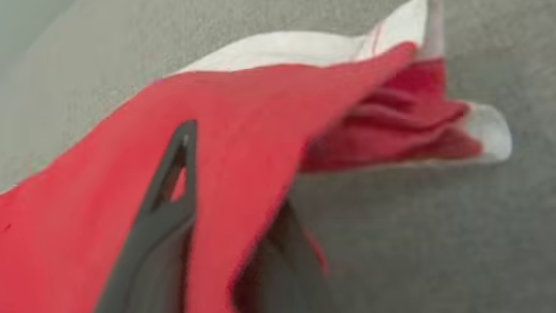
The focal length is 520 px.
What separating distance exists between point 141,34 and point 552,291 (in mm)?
189

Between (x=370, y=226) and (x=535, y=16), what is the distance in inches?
2.76

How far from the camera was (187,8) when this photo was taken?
220 mm

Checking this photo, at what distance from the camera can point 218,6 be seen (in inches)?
8.22

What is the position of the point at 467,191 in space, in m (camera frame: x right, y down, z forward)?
(0.048, 0.008, 0.141)

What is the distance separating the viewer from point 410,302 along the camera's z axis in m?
0.146

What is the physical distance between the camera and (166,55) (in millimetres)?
223

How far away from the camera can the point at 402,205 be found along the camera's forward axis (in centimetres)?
15.1

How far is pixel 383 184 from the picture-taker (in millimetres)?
155

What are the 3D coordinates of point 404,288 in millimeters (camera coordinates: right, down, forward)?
(32, 34, 147)

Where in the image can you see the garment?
[29,261]

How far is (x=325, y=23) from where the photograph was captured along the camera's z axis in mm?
175

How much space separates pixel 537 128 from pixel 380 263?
53mm

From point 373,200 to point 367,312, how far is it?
3.0 centimetres

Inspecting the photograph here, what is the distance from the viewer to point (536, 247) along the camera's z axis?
13.1 cm
